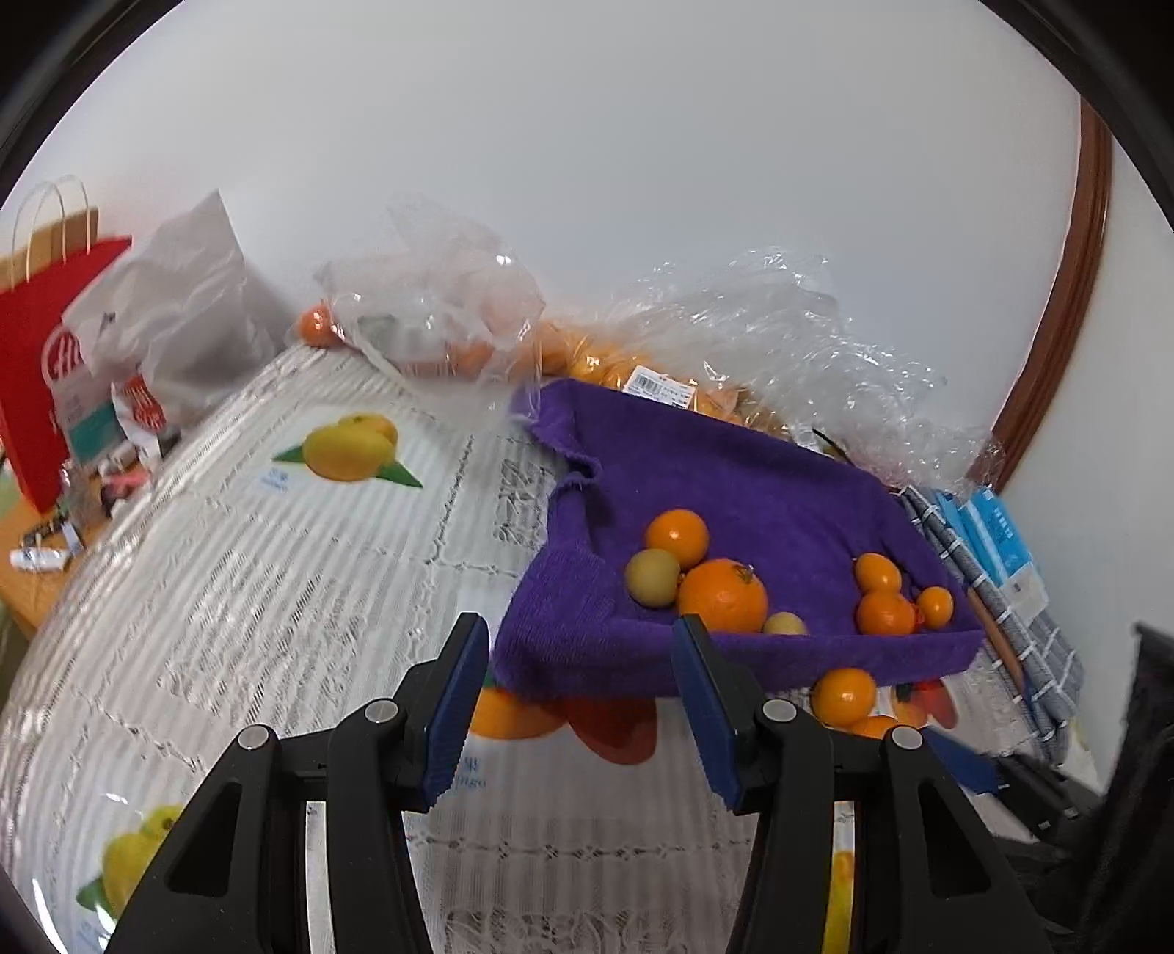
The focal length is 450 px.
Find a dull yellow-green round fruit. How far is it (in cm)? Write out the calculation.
Location: (652, 577)
Opposite edges: (645, 607), (658, 548)
Apparent span = √((658 − 645)² + (607 − 548)²) = 60 px
Physical span ≈ 2.7 cm
Depth = focal length × physical span / apparent span = 450 × 2.7 / 60 = 20.2 cm
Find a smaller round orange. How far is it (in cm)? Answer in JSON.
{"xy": [678, 537], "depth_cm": 22.0}
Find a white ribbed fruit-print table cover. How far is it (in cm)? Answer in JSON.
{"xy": [257, 557], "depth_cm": 16.3}
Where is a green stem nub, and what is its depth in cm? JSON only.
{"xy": [744, 572], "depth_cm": 19.2}
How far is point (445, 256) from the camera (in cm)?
21.7
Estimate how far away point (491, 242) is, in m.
0.222
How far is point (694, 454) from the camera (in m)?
0.338
